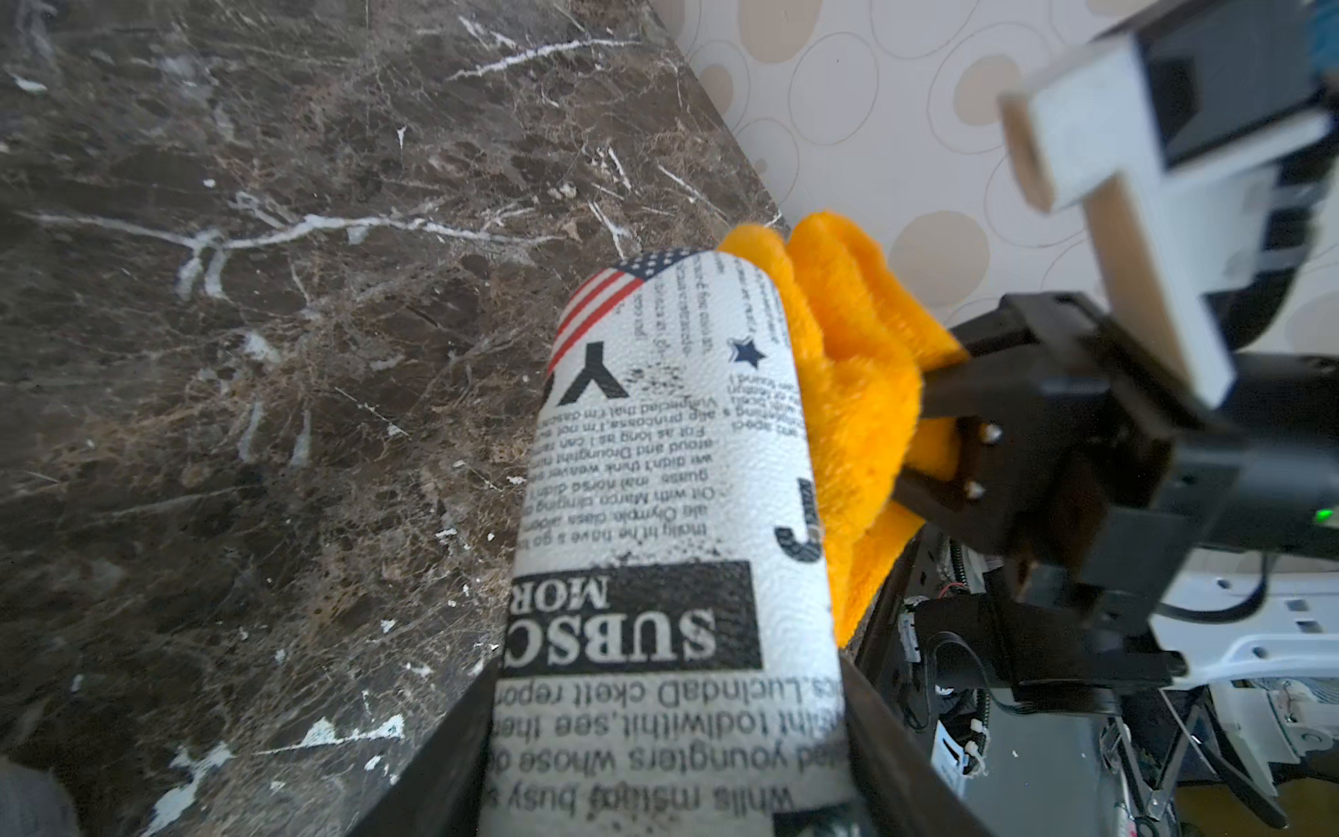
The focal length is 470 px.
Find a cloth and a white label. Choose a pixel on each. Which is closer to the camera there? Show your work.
Cloth: at (867, 338), depth ~ 14.1 cm
White label: at (671, 707), depth ~ 7.0 cm
Compare the depths: 7.0 < 14.1
Closer to the camera: white label
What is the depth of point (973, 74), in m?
0.474
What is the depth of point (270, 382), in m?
0.193
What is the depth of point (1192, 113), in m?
0.102
